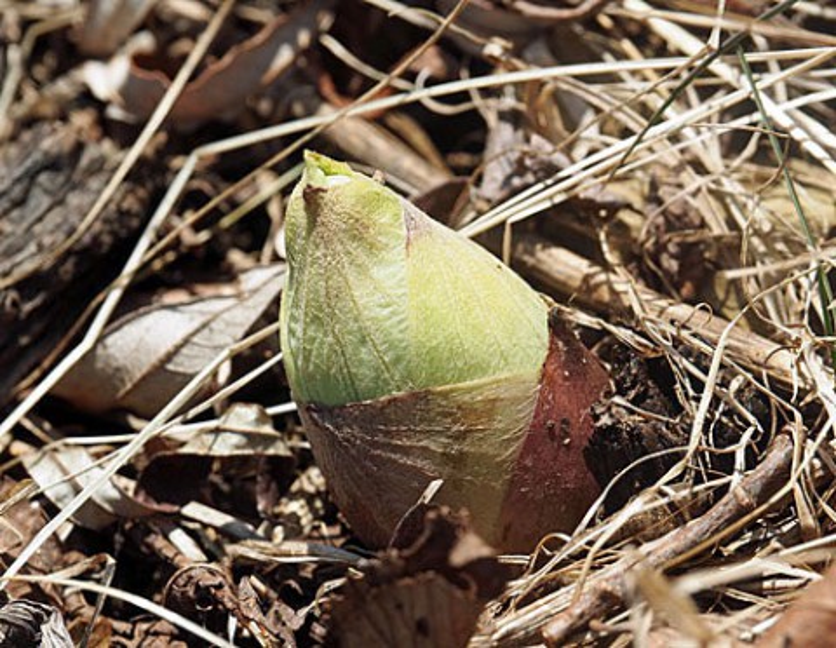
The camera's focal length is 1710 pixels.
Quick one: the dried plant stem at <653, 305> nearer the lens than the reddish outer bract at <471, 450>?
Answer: nope
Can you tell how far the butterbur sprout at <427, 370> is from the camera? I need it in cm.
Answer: 17.2
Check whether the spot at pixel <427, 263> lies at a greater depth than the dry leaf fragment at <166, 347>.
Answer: nope
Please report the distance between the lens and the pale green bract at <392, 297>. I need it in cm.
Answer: 17.2
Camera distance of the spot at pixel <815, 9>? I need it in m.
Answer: 0.240
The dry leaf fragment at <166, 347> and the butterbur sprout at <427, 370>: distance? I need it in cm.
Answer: 6.2
